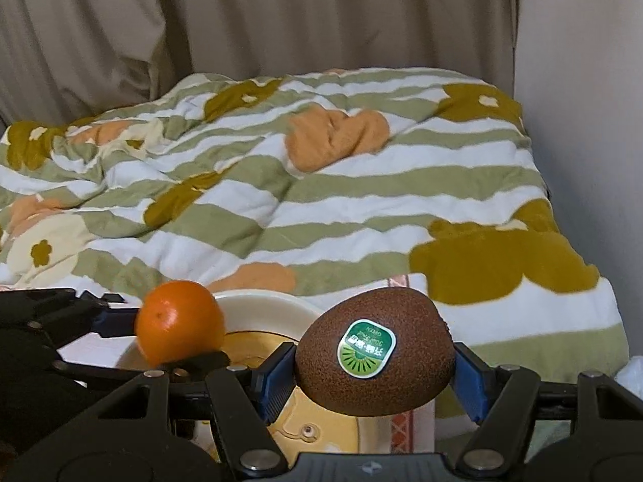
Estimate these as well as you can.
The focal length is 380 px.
Q1. Would the orange seen at (180, 323) mostly fit inside a crop of the image's left half?
A1. yes

Q2. The gripper is over the orange seen at (180, 323) and must go to the brown kiwi. Which way across the image should it move, left or right?
A2. right

Q3. First claim: the brown kiwi is nearer the camera than the orange seen at (180, 323). Second claim: the orange seen at (180, 323) is nearer the camera than the brown kiwi. Which is false, the first claim or the second claim?
A3. the second claim

